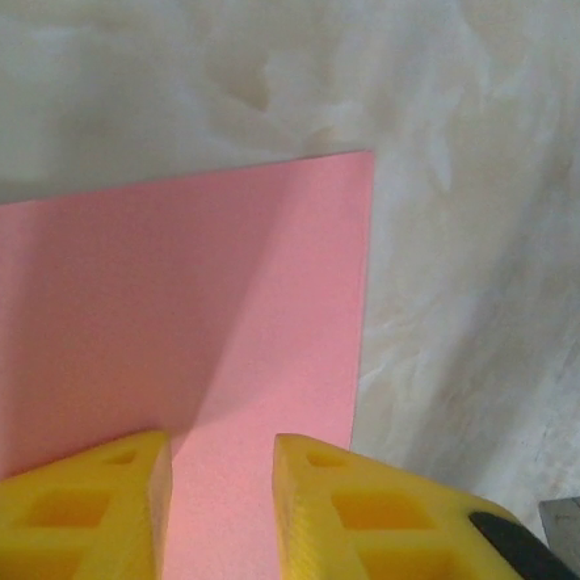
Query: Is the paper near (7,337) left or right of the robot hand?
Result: Pretty sure it's left.
